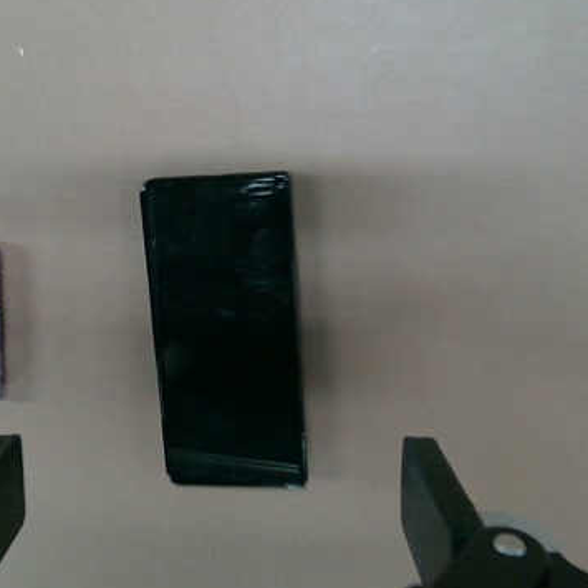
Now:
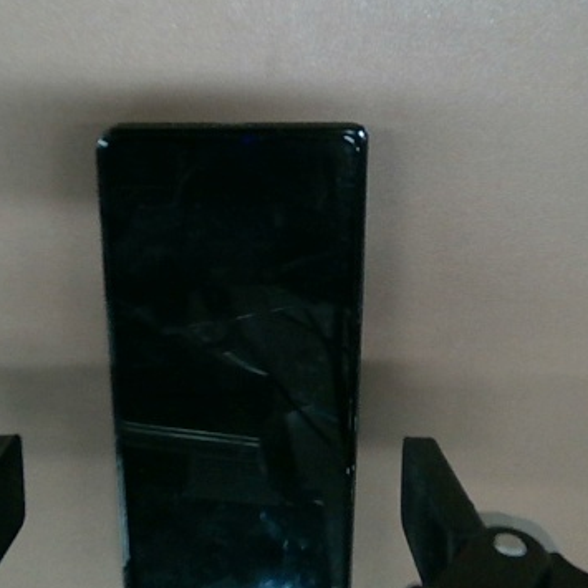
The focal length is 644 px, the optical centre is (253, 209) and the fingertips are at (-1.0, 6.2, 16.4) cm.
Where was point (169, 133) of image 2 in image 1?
[178, 181]
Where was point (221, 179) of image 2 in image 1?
[207, 206]
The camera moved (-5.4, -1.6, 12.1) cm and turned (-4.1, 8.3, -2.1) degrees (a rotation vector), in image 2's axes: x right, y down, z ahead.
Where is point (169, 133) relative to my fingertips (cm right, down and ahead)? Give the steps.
Match in image 1: (178, 181)
Lens distortion: small
Corrected for the turn = (178, 181) rotated by (4.1, -8.3, 2.1) degrees = (82, 129)
Disparity in x = 82 - 169 = -87 px
Pixels from centre = 82 - 253 = -171 px
Depth = (focal length * move right - pixels from centre * move ahead) / disparity = (644 * (-5.4) - (-171) * 12.1) / (-87) = (-3477.6 - (-2069.1)) / (-87) = -1408.5 / (-87) = 16.2 cm
Right of the camera = (x - centre x) * depth / focal length = (169 - 253) * 16.2 / 644 = -2.1 cm
Down from the camera = (y - centre y) * depth / focal length = (133 - 209) * 16.2 / 644 = -1.9 cm
From the fingertips = (right, down, depth) - fingertips = (-2.1, -1.9, 16.2) - (-1.0, 6.2, 16.4) = (-1.1, -8.1, -0.2) cm
Would the fingertips close on that exact spot? no
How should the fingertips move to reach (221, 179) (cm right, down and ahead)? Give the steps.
Match in image 1: (207, 206)
Lens distortion: small
Corrected for the turn = (207, 206) rotated by (4.1, -8.3, 2.1) degrees = (112, 156)
Disparity in x = 112 - 221 = -109 px
Pixels from centre = 112 - 253 = -141 px
Depth = (focal length * move right - pixels from centre * move ahead) / disparity = (644 * (-5.4) - (-141) * 12.1) / (-109) = (-3477.6 - (-1706.1)) / (-109) = -1771.5 / (-109) = 16.3 cm
Right of the camera = (x - centre x) * depth / focal length = (221 - 253) * 16.3 / 644 = -0.8 cm
Down from the camera = (y - centre y) * depth / focal length = (179 - 209) * 16.3 / 644 = -0.8 cm
From the fingertips = (right, down, depth) - fingertips = (-0.8, -0.8, 16.3) - (-1.0, 6.2, 16.4) = (0.2, -7.0, -0.1) cm
Would the fingertips close on that exact spot? no
